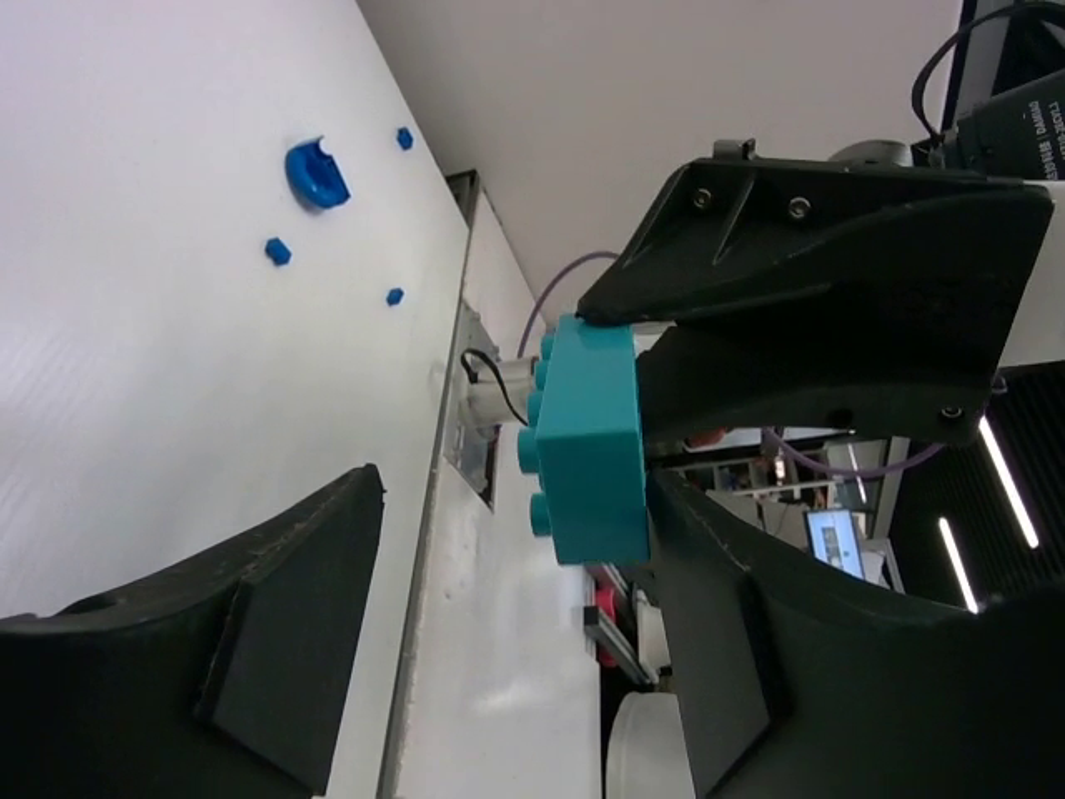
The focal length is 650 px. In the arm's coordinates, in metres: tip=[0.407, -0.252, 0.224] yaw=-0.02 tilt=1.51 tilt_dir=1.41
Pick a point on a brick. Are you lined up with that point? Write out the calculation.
Brick: at (589, 441)
Where the gripper would land if it went straight down: left of the image
Offset right in the image: about -0.021 m (measured parallel to the ground, though from here the point appears right of the landing spot)
Offset up in the image: about -0.005 m
Image right, in the arm's axes = (cos(yaw), sin(yaw)) = (cos(-0.02), sin(-0.02)) = (1.000, -0.020)
Image up, in the arm's axes = (-sin(yaw), cos(yaw)) = (0.020, 1.000)
Move = offset right * image right + offset up * image up = -0.021 * (1.000, -0.020) + (-0.005) * (0.020, 1.000) = (-0.021, -0.005) m
New position = tip + move = (0.407, -0.252) + (-0.021, -0.005) = (0.386, -0.257) m
Distance to move = sqrt((-0.021)^2 + (-0.005)^2) = 0.022 m
Lined up (within 0.02 m)? 0.022 >= 0.02, so no
